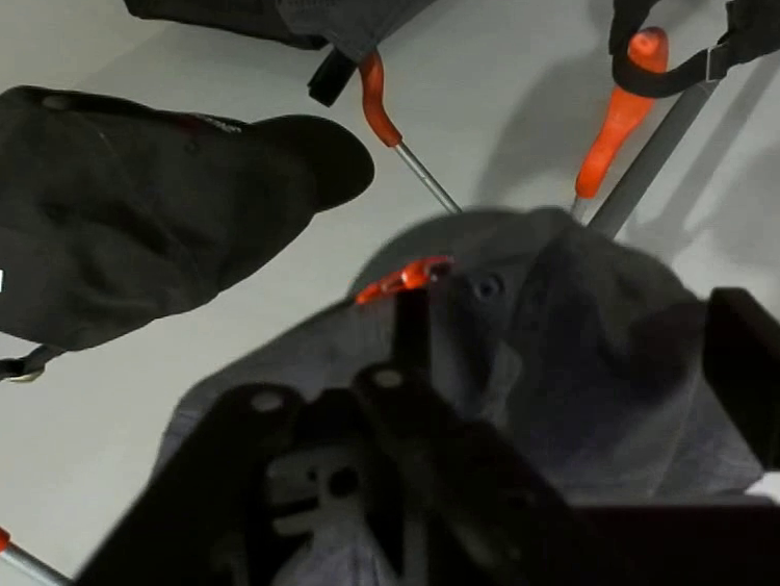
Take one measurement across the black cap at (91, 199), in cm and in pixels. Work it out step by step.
Real size ≈ 12.1 cm
Edge pixels: (44, 89), (144, 324)
Size in pixels = √((144 - 44)² + (324 - 89)²) = 255 px
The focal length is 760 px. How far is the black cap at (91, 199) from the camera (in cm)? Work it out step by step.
Depth = focal length × real size / size in pixels = 760 × 12.1 / 255 = 36.1 cm
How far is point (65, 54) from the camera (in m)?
1.532
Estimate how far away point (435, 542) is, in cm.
9.7
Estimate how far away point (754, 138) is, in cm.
101.6
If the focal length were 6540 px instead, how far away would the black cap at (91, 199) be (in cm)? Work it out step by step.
Depth = focal length × real size / size in pixels = 6540 × 12.1 / 255 = 310.3 cm
